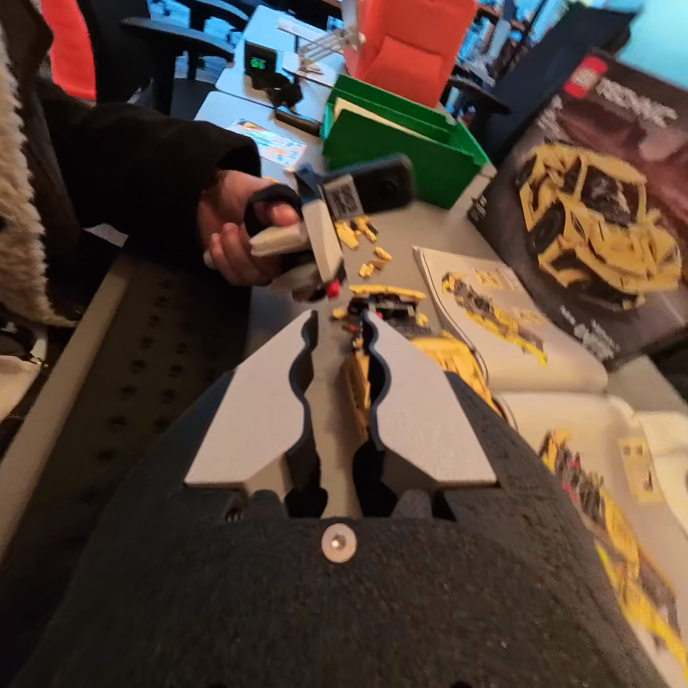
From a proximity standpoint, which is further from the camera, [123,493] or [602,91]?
[602,91]

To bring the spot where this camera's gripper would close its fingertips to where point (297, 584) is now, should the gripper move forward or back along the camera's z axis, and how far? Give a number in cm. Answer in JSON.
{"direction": "back", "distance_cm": 10.8}

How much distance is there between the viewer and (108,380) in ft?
0.64

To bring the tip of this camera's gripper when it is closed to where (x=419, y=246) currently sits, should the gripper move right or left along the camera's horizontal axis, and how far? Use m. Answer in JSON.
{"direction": "right", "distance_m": 0.124}

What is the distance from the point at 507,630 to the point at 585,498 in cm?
32.6

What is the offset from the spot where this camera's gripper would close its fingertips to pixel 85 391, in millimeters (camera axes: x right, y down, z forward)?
(-168, 46, 35)

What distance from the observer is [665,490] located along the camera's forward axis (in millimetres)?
314

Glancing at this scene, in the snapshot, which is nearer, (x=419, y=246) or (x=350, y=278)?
(x=350, y=278)

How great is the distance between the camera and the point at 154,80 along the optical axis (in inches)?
29.29

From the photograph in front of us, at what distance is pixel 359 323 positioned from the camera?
1.093ft

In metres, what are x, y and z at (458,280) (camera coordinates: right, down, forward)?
(0.174, -0.096, 0.440)

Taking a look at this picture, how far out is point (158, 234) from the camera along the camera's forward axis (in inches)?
10.61

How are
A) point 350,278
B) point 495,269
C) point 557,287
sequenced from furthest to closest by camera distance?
point 495,269, point 557,287, point 350,278

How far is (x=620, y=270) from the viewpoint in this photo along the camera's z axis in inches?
14.85

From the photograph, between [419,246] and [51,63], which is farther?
[51,63]

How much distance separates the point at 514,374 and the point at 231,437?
12.90 inches

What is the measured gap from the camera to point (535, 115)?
0.98 m

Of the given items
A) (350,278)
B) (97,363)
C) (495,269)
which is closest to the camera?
(97,363)

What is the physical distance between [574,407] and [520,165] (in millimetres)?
422

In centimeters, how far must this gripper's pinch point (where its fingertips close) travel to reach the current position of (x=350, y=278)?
23.5

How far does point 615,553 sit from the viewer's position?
0.836ft

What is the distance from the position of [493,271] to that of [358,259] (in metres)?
0.25

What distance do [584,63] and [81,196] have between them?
2.160 feet

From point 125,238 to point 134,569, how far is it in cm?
37.4

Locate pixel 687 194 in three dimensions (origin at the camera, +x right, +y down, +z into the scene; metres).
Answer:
(0.386, -0.168, 0.325)

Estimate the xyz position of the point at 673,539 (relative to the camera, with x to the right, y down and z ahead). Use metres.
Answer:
(0.320, 0.190, 0.280)

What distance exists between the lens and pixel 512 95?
111.4 centimetres
